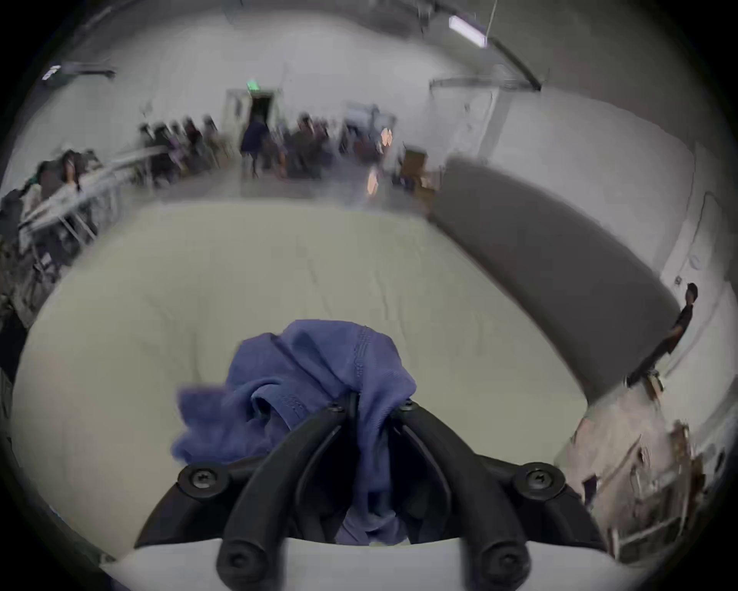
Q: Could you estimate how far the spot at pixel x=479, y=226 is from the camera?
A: around 96.2 centimetres
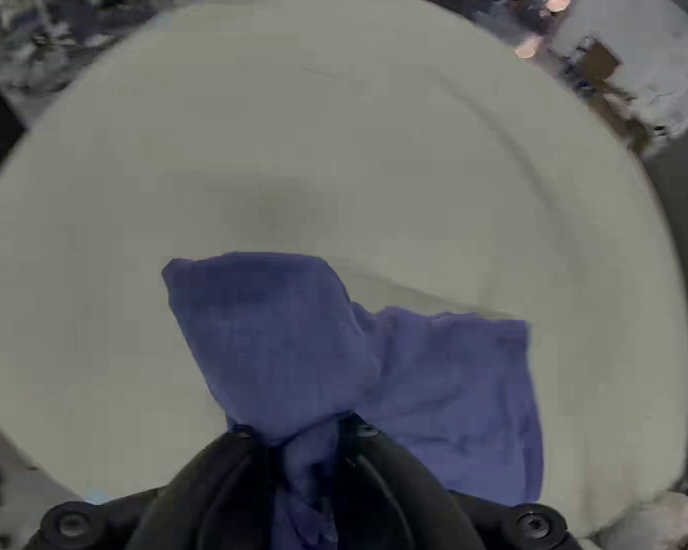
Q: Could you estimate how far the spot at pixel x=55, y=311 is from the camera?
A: around 18.3 centimetres
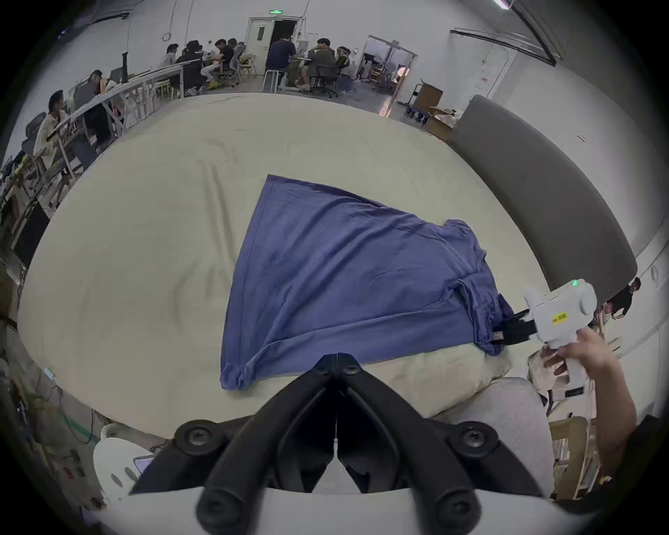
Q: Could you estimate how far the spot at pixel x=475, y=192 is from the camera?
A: around 74.5 centimetres
